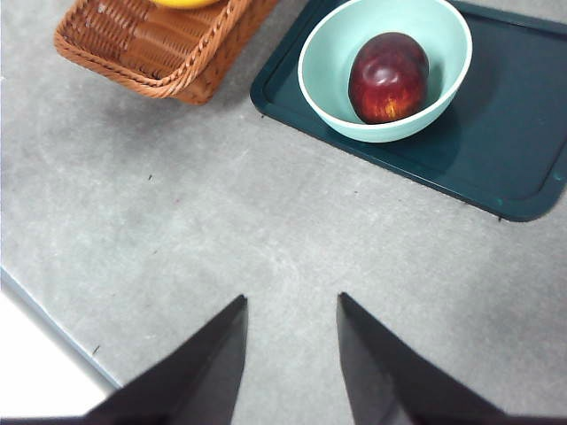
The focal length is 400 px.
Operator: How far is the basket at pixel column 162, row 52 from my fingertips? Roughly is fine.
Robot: ~385 mm
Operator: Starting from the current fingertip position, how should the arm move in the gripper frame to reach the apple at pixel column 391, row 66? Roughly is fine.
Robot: 69 mm to the right / 65 mm up / 190 mm forward
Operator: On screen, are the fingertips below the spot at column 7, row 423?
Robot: no
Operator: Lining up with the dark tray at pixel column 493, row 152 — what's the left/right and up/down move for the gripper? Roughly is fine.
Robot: 148 mm to the right / 6 mm up
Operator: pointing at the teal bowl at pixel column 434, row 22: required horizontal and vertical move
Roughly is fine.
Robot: 105 mm to the right / 95 mm up
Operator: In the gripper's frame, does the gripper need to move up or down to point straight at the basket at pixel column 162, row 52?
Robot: up
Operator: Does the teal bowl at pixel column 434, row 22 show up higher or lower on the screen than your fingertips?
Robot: higher
